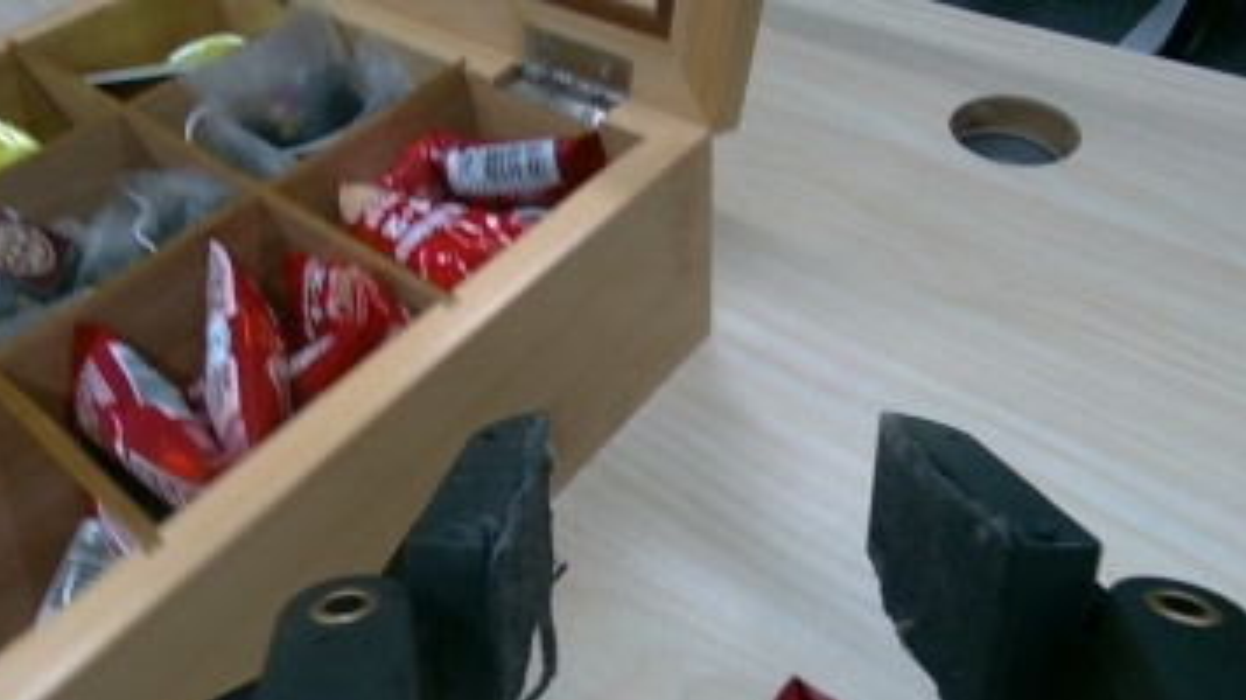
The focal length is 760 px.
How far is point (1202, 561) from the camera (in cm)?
19.1
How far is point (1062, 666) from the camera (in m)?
0.070
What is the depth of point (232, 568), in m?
0.132
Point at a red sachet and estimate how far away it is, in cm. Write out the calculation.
Position in the image: (134, 414)
Endpoints: (103, 449), (163, 381)
Span in pixels = √((163 − 103)² + (449 − 381)²) = 91 px
True span ≈ 1.8 cm
Distance from the camera = focal length × true span / span in pixels = 760 × 1.8 / 91 = 15.0 cm
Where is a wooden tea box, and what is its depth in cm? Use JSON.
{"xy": [568, 327], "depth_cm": 18.2}
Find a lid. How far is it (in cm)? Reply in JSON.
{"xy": [687, 40], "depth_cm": 18.5}
